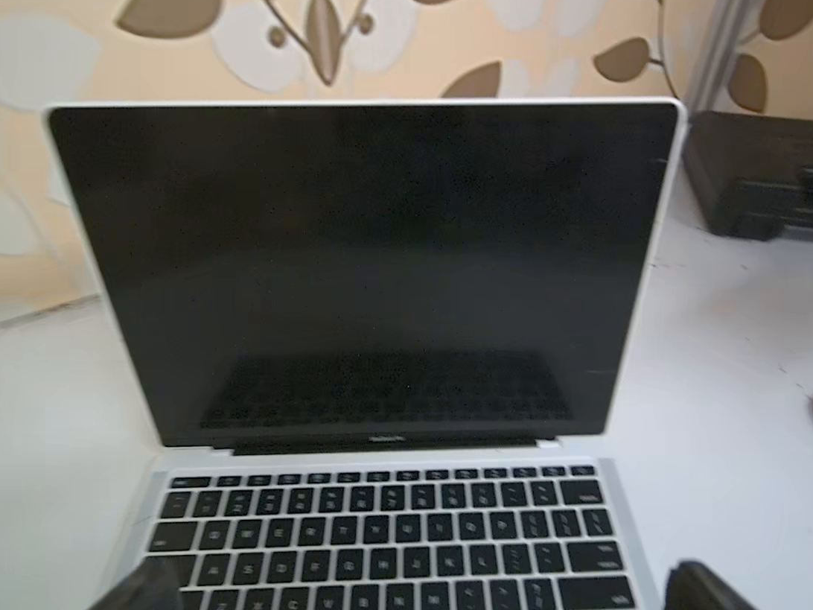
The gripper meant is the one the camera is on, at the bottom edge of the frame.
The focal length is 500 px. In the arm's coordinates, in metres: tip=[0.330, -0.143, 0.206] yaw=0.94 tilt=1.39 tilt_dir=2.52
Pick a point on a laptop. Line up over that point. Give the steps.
Laptop: at (369, 270)
Going straight down, the gripper lands: below the picture
Offset right in the picture ≈ -0.034 m
Offset up in the picture ≈ 0.180 m
Picture right, in the arm's axes = (cos(yaw), sin(yaw)) = (cos(0.94), sin(0.94)) = (0.590, 0.808)
Picture up, in the arm's axes = (-sin(yaw), cos(yaw)) = (-0.808, 0.590)
Move = offset right * picture right + offset up * picture up = -0.034 * (0.590, 0.808) + 0.180 * (-0.808, 0.590) = (-0.166, 0.079) m
Goal = tip + move = (0.330, -0.143) + (-0.166, 0.079) = (0.164, -0.064) m
Distance to move = sqrt((-0.166)^2 + 0.079^2) = 0.184 m
Lined up already (within 0.02 m)? 0.184 >= 0.02, so no
